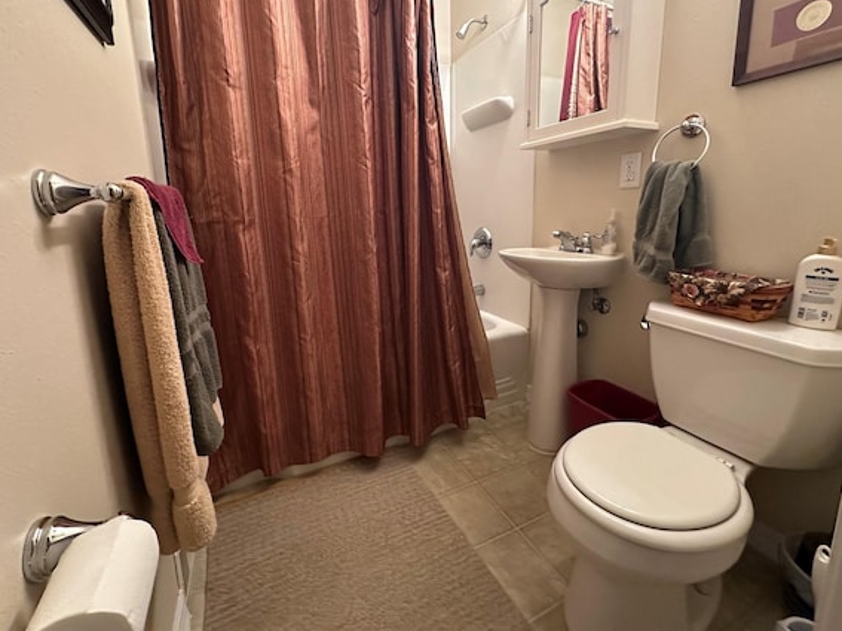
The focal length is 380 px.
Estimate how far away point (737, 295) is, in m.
0.991
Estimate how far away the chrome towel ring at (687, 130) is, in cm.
116.7
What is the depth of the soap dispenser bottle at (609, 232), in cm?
143.4
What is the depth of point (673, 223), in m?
1.161
